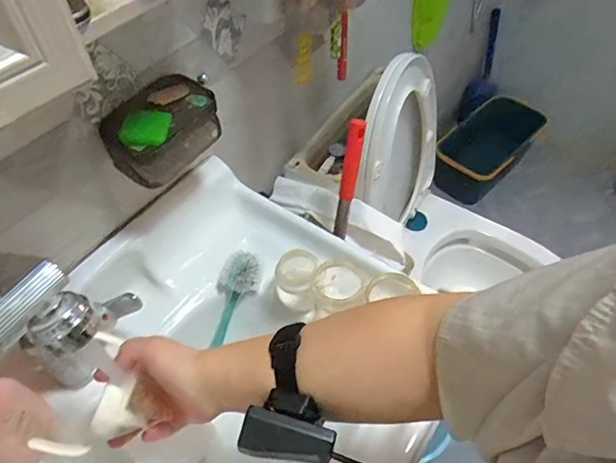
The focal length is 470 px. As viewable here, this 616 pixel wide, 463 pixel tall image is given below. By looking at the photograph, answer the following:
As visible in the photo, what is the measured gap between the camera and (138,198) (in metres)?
0.646

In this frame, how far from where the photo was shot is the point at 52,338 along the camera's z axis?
35.8 centimetres

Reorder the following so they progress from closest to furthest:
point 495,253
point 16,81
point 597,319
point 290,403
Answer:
point 597,319 < point 16,81 < point 290,403 < point 495,253

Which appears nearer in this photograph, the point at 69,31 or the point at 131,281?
the point at 69,31

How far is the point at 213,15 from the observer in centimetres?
61.6

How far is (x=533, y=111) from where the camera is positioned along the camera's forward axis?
6.912 feet

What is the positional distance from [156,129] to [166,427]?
0.314 metres

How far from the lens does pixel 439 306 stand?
1.102 ft

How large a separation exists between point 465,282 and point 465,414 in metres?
1.103

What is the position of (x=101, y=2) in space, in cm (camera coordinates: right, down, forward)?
(-16.5, -18.2, 37.5)

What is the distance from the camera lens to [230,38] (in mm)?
660

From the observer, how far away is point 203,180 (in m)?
0.733

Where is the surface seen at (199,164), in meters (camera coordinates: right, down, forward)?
(-0.168, -0.104, 0.730)

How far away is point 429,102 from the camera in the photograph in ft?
3.442

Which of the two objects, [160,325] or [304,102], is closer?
[160,325]

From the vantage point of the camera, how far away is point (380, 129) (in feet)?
2.715

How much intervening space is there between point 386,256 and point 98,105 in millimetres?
508

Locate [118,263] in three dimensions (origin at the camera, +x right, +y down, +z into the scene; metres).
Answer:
(-0.264, 0.044, 0.657)

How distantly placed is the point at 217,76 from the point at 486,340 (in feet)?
1.815

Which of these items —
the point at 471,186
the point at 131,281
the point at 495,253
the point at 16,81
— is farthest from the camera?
the point at 471,186

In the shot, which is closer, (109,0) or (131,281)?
(109,0)

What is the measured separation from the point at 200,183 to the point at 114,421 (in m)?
0.394

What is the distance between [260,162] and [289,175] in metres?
0.084
